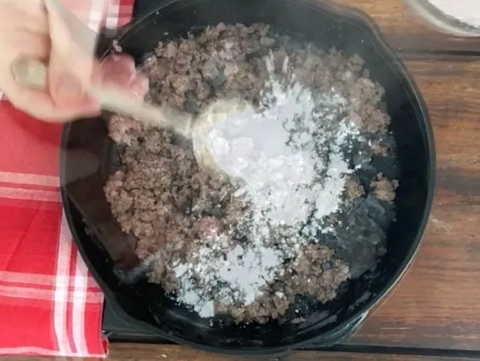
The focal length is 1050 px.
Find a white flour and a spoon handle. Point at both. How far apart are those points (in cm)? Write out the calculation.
White flour: at (269, 193), depth ~ 81.6 cm
Spoon handle: at (109, 99), depth ~ 79.8 cm
Offset across the image ~ 14.1 cm
Depth offset = 81.6 - 79.8 = 1.8 cm
Straight-line distance = sqrt(offset across the image**2 + depth offset**2) = sqrt(14.1**2 + 1.8**2) = 14.2 cm
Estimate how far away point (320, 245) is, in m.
0.82
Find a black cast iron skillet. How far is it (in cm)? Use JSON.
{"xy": [121, 245], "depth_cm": 81.4}
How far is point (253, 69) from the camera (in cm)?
83.1
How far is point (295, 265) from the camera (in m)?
0.81
